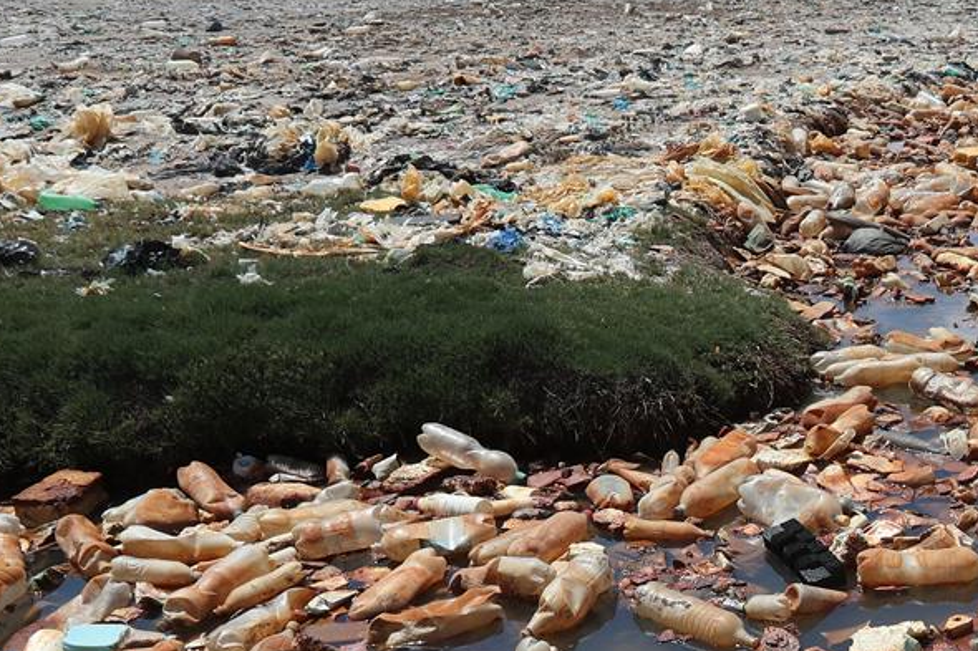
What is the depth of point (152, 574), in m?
4.875
